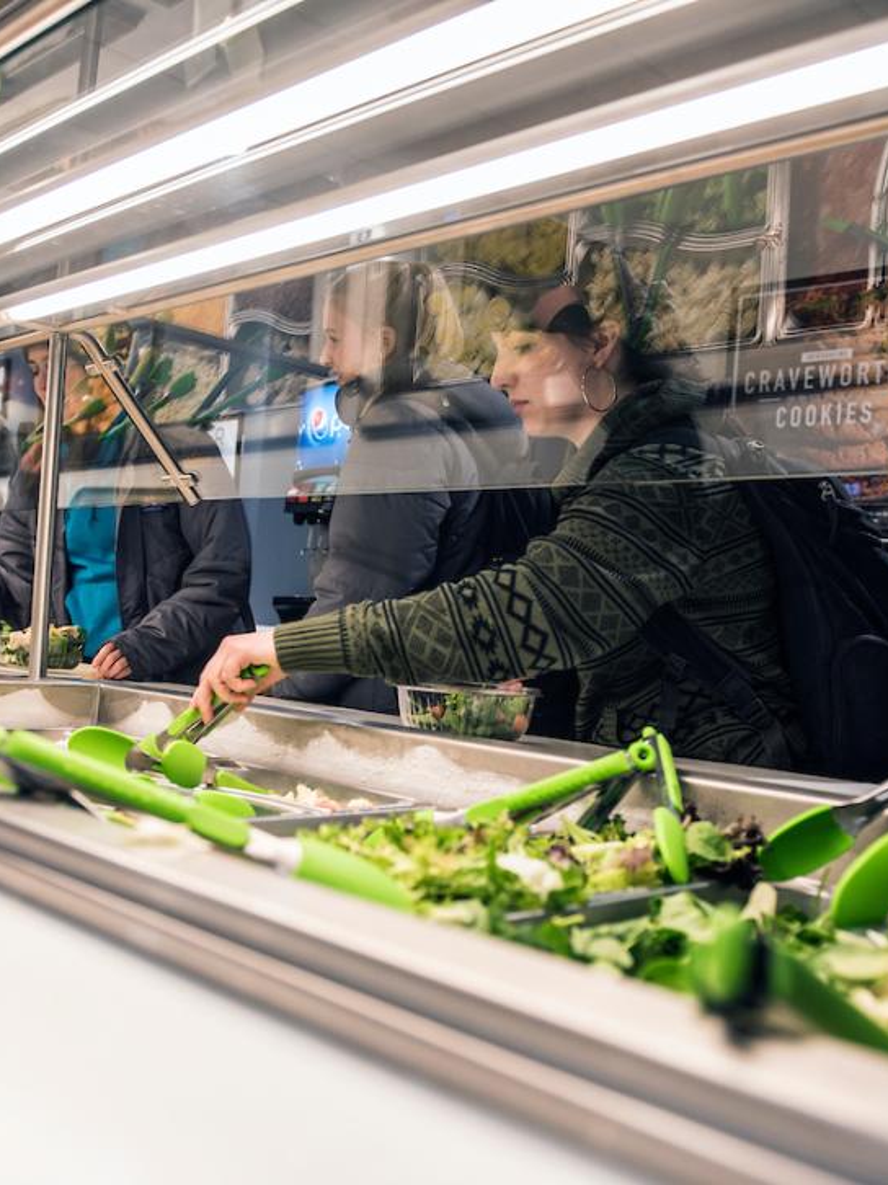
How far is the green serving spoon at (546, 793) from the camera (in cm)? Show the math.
Edge pixels: (433, 822), (661, 736)
Physical size across the line of sight ≈ 22.0 cm
Size in the image = √((661 - 433)² + (822 - 736)²) = 244 px
Focal length ≈ 1130 px
Distance from the camera = focal length × physical size / size in the image = 1130 × 22.0 / 244 = 101.9 cm
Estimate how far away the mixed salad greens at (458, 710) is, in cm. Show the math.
Edge pixels: (398, 709), (534, 709)
Physical size across the line of sight ≈ 16.7 cm
Size in the image = 534 - 398 = 136 px
Distance from the camera = focal length × physical size / size in the image = 1130 × 16.7 / 136 = 138.8 cm
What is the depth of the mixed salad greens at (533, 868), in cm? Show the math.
Edge pixels: (310, 837), (759, 848)
Physical size across the line of sight ≈ 34.9 cm
Size in the image = √((759 - 310)² + (848 - 837)²) = 449 px
Distance from the camera = focal length × physical size / size in the image = 1130 × 34.9 / 449 = 87.8 cm
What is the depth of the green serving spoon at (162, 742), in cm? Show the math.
Edge pixels: (65, 741), (234, 711)
Physical size across the line of sight ≈ 19.4 cm
Size in the image = √((234 - 65)² + (741 - 711)²) = 172 px
Distance from the camera = focal length × physical size / size in the image = 1130 × 19.4 / 172 = 127.5 cm
